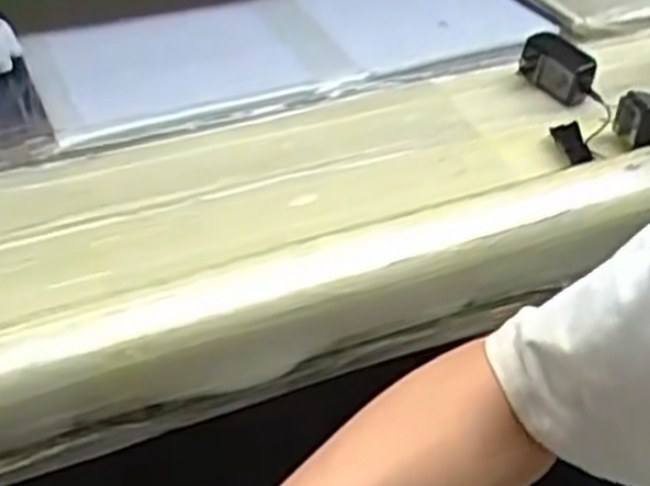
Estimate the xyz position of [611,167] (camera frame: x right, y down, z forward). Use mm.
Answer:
(209, -55, 628)

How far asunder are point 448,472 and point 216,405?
0.190 meters

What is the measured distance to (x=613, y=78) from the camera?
0.824 meters

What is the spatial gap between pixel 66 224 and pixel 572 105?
1.445 ft

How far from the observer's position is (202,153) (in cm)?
69.3

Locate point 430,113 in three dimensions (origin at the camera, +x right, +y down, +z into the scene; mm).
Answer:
(92, -112, 744)

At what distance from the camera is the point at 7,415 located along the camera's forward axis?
1.593ft

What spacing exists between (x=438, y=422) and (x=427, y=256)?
0.181m

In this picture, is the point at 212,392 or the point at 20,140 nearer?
the point at 212,392

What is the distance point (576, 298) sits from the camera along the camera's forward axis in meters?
0.404

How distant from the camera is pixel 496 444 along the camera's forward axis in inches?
16.59

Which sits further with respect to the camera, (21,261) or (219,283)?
(21,261)

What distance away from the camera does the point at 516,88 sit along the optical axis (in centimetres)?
77.5

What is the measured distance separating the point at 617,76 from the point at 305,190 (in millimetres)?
354

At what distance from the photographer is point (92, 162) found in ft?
2.234

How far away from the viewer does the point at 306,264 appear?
554 millimetres

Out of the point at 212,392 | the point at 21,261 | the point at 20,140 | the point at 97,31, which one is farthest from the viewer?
the point at 97,31

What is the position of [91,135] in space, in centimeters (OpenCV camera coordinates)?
(-18.7, -8.6, 69.0)

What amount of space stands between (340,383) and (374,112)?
26.9 centimetres

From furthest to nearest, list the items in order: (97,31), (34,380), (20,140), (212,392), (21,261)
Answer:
(97,31) > (20,140) > (21,261) > (212,392) > (34,380)

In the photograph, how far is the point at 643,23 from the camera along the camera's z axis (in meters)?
0.853

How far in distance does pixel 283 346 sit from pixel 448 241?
0.130 m

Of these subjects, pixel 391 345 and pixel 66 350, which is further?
pixel 391 345
